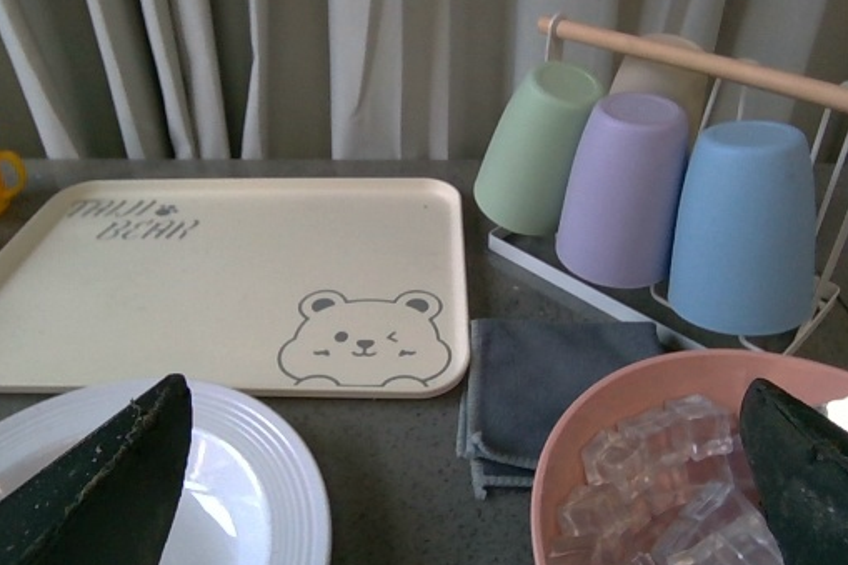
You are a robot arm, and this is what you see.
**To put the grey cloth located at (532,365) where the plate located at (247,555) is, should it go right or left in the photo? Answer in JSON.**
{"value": "left"}

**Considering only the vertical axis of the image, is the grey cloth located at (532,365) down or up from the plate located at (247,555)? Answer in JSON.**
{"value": "up"}

